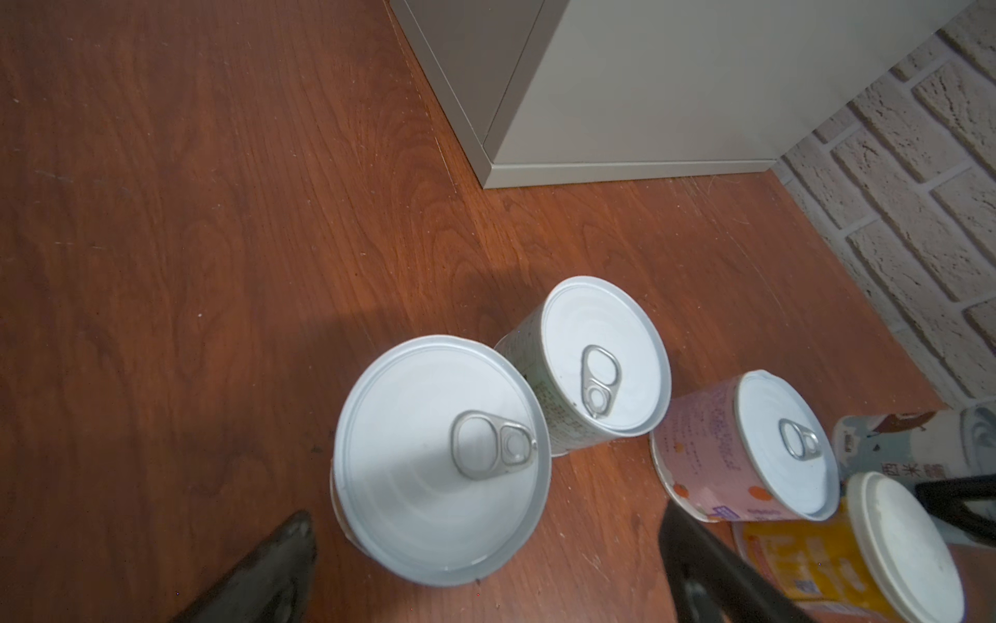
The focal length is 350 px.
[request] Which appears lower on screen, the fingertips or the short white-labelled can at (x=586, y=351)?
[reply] the fingertips
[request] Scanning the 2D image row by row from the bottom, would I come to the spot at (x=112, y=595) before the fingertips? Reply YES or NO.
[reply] YES
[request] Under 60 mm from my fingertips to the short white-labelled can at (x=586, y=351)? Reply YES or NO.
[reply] NO
